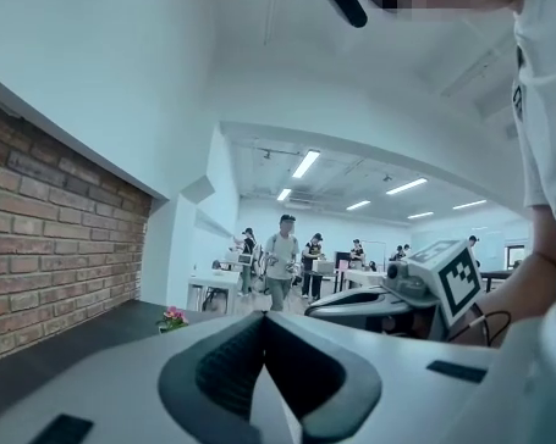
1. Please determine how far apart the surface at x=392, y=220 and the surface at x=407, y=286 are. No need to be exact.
5.9 metres
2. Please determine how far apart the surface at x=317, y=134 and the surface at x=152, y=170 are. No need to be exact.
1.3 metres
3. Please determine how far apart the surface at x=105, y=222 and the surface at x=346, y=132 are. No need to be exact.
1.8 metres
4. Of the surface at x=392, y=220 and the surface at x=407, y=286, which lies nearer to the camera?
the surface at x=407, y=286
